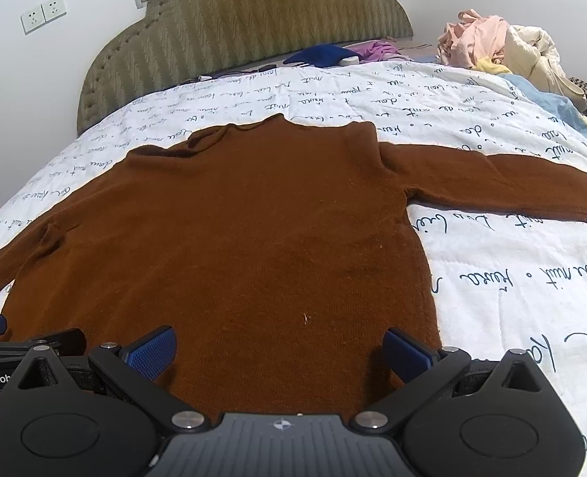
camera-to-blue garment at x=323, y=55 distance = 99.4 cm
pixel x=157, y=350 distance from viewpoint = 10.4 cm
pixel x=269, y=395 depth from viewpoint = 12.7 cm
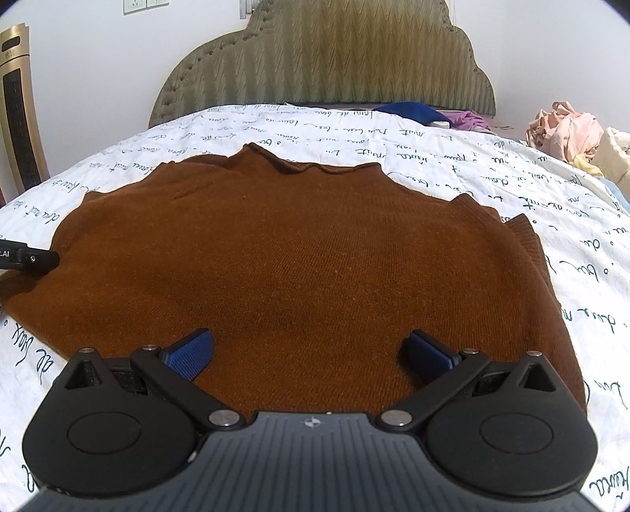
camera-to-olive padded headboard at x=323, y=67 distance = 102.0 cm
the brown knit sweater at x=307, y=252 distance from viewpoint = 19.0 cm
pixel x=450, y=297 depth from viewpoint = 15.8 cm
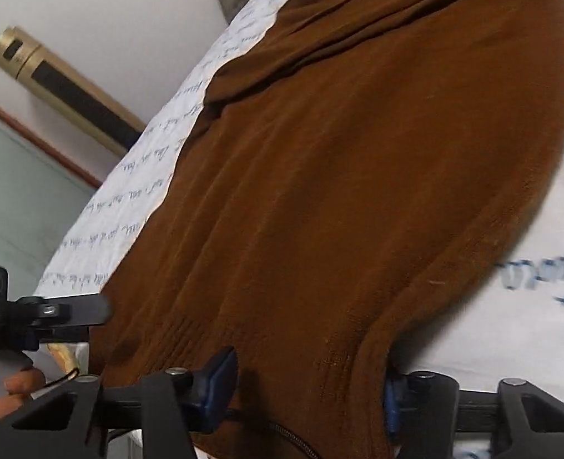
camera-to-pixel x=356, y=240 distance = 17.8 cm
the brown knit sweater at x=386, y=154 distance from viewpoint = 20.4 cm
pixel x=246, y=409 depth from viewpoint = 15.3 cm
